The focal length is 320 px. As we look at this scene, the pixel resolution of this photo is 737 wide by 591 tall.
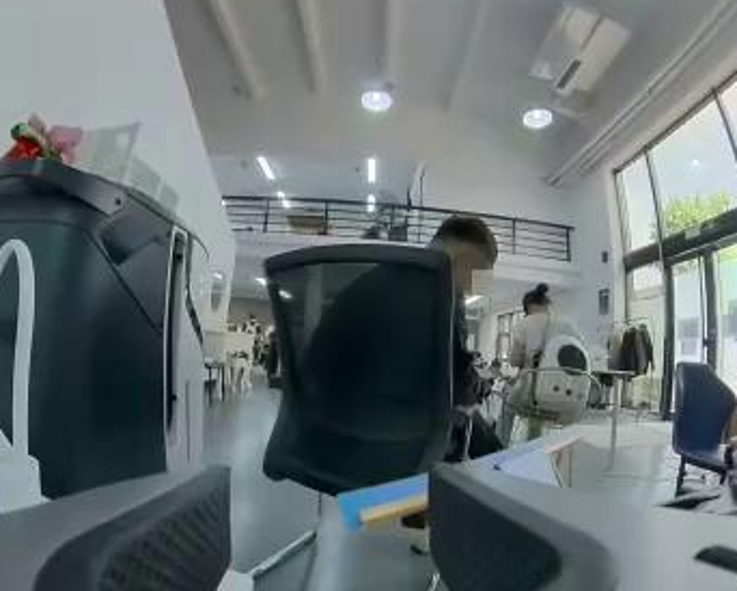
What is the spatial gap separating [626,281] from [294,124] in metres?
7.42

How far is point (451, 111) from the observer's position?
665.0cm

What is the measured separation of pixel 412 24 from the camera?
16.098ft

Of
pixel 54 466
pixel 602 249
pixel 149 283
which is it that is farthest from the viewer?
pixel 602 249

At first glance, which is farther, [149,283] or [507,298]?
[507,298]

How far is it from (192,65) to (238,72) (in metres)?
0.97

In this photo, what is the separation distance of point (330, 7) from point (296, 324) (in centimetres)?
650.7

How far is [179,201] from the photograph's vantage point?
2.75 m

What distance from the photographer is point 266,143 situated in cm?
634.6

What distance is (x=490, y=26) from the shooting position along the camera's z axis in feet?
15.18

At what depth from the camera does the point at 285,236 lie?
6332 millimetres

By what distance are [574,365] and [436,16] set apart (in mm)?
6018

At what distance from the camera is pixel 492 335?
6.84 meters

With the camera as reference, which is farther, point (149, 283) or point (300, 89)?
point (300, 89)

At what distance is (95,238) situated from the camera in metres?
0.52

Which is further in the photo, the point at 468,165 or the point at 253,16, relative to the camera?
the point at 468,165

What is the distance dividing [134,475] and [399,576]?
914mm

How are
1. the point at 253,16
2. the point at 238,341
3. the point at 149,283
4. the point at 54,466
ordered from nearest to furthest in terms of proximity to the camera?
the point at 54,466
the point at 149,283
the point at 238,341
the point at 253,16

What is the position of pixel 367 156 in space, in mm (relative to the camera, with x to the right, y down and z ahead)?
(7, -2893, 6527)

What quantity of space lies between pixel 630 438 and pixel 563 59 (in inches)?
217.41

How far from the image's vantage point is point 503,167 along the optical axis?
672.8cm

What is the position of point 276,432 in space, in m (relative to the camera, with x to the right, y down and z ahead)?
(-0.254, 0.387, 0.848)

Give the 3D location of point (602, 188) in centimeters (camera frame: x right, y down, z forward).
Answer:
(485.8, -222.7, 595.6)
